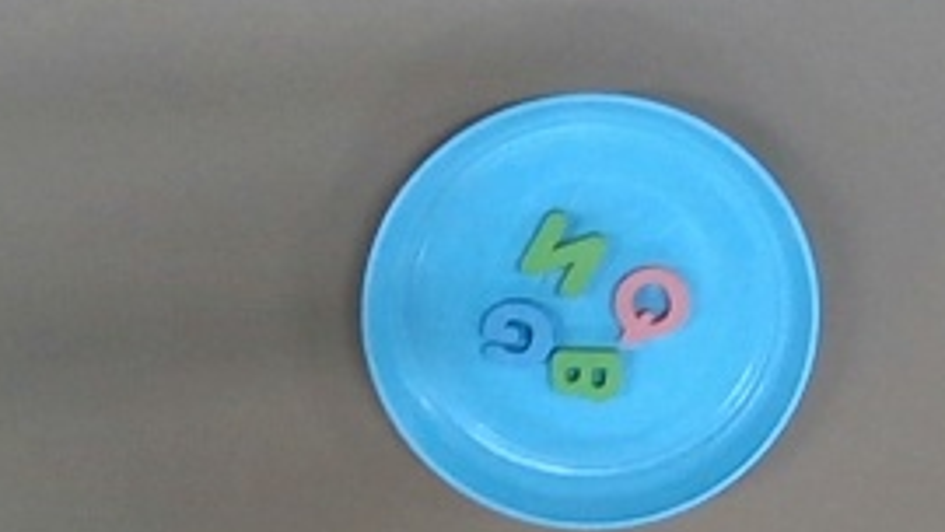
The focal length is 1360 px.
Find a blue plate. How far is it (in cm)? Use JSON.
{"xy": [589, 299], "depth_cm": 60.7}
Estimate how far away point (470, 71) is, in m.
0.587
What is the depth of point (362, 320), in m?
0.587
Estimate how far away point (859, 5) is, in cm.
58.0
